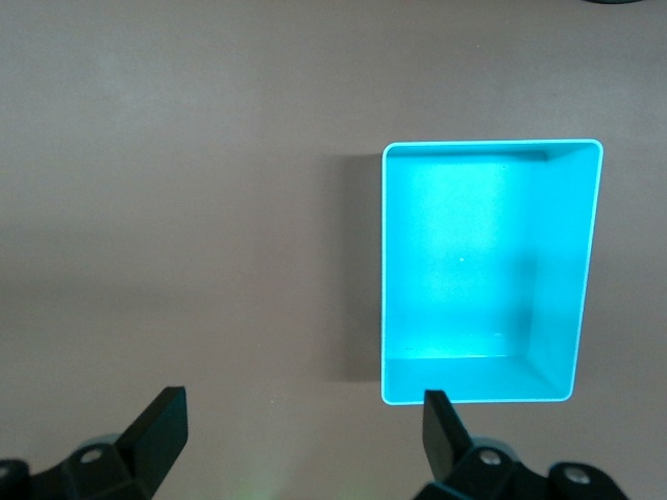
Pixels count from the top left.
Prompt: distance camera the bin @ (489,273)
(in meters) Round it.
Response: 0.57 m

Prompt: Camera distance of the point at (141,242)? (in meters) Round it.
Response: 0.56 m

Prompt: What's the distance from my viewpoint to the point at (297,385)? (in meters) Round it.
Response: 0.61 m

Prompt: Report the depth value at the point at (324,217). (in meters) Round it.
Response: 0.56 m

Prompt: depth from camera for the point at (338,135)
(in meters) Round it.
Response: 0.53 m

